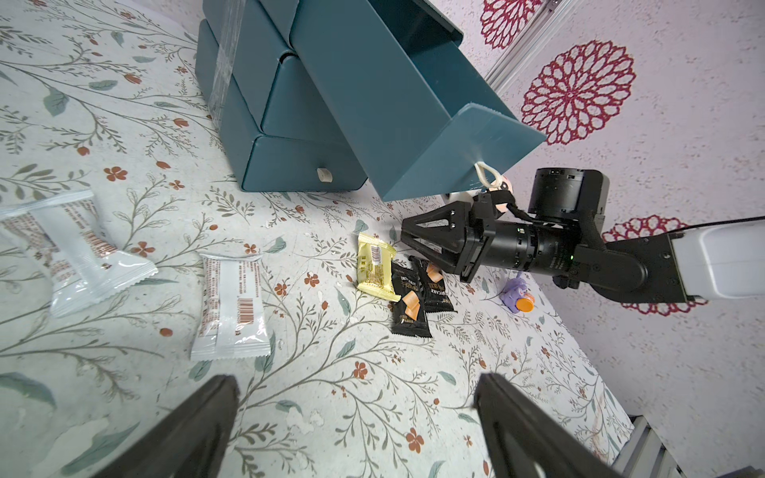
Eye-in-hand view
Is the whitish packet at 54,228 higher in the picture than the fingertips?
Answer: yes
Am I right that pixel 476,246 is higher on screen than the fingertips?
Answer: yes
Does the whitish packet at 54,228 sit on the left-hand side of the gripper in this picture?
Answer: yes
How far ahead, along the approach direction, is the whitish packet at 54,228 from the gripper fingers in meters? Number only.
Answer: 0.10
